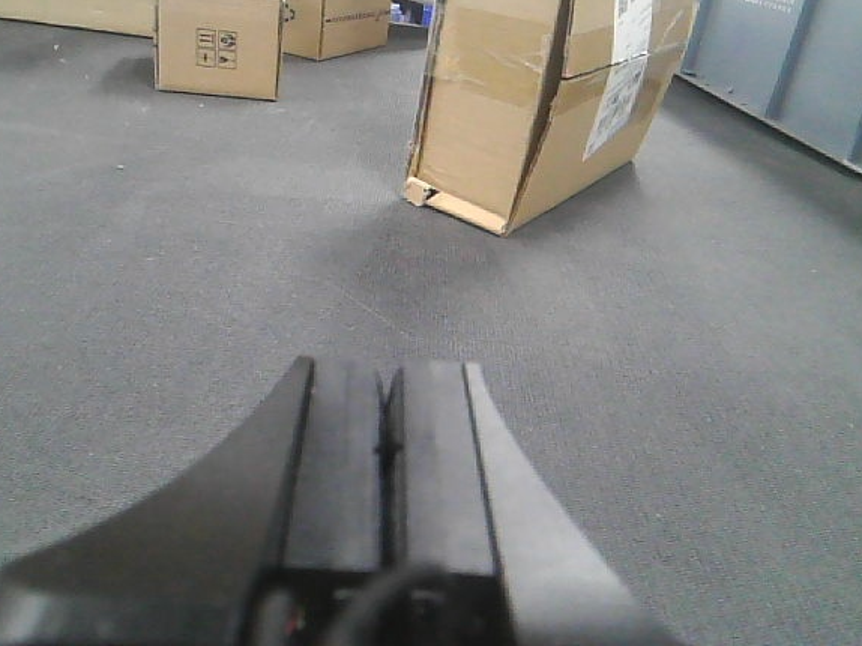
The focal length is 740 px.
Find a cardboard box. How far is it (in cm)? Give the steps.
Position in the image: (218, 21)
Edges: (157, 28), (280, 39)
Apparent size = √((280 - 157)² + (39 - 28)²) = 123 px
Physical size ≈ 11.8 cm
Depth = focal length · physical size / apparent size = 740 · 11.8 / 123 = 71.0 cm
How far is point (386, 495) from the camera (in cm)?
9.2
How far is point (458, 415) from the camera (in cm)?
10.6
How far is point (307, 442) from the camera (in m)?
0.101
